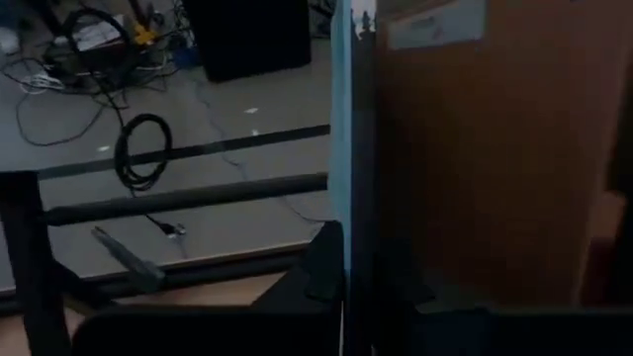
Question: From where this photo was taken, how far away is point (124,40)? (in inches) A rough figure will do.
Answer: 69 in.

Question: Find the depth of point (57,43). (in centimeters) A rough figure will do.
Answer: Close to 185 cm.

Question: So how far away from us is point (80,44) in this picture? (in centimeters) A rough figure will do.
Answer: Close to 174 cm.

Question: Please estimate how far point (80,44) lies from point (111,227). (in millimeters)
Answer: Around 1176 mm.

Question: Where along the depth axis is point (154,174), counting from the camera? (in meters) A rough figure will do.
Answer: Somewhere near 1.33 m.

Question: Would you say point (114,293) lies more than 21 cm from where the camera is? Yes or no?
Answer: yes

